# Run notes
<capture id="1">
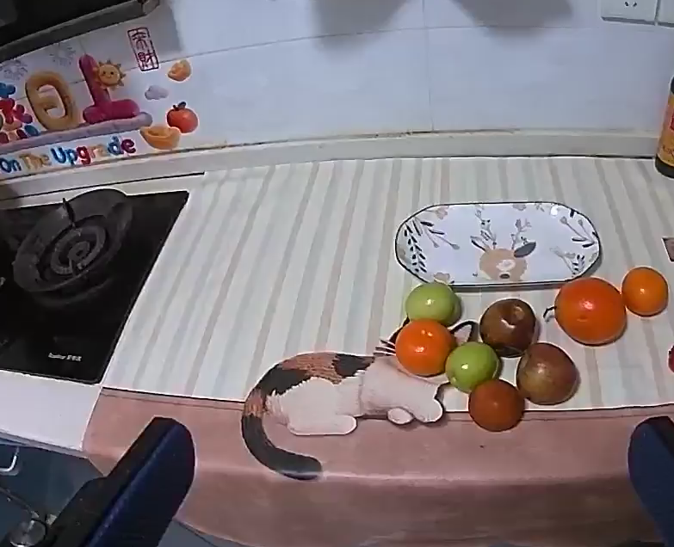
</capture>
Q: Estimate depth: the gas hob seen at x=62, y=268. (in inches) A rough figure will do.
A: Approximately 32 inches.
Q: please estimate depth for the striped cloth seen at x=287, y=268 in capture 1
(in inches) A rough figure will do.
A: Approximately 29 inches.
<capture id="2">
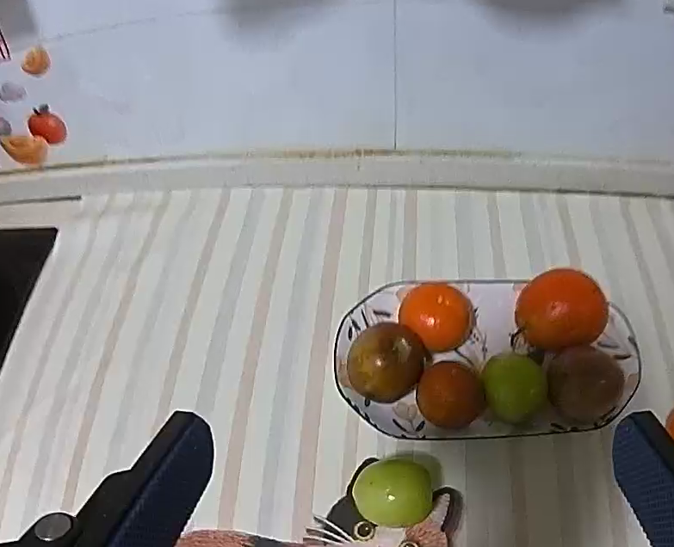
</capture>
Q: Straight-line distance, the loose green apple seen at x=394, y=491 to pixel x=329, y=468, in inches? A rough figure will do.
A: Approximately 3 inches.
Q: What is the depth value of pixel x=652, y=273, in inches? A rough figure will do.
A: Approximately 20 inches.
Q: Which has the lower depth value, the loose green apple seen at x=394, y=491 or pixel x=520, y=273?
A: The loose green apple seen at x=394, y=491.
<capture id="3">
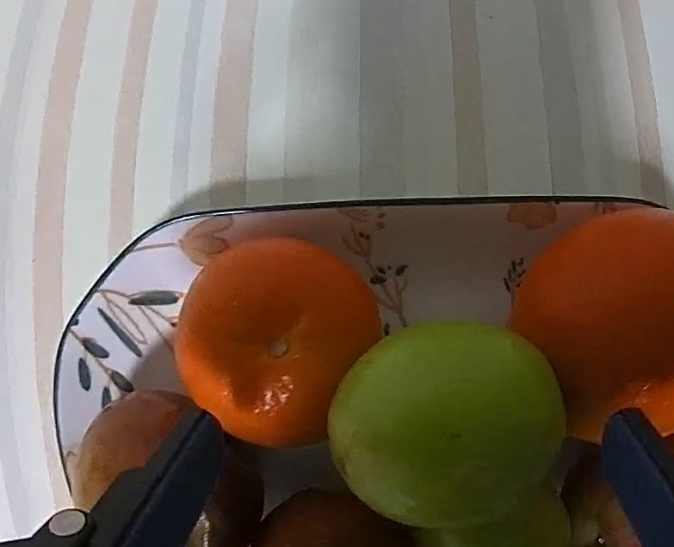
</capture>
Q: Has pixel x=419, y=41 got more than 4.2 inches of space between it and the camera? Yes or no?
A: Yes.
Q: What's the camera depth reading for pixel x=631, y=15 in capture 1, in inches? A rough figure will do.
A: Approximately 24 inches.
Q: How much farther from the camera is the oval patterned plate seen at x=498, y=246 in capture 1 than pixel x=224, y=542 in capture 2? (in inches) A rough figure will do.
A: 12 inches.
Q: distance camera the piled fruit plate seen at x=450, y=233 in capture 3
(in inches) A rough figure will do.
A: Approximately 7 inches.
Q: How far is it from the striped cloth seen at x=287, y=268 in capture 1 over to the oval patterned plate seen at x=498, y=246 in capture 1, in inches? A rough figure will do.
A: Approximately 12 inches.
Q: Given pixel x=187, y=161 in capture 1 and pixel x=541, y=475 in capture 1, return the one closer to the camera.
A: Pixel x=541, y=475 in capture 1.
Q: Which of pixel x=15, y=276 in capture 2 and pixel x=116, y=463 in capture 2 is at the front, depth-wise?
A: Pixel x=116, y=463 in capture 2.
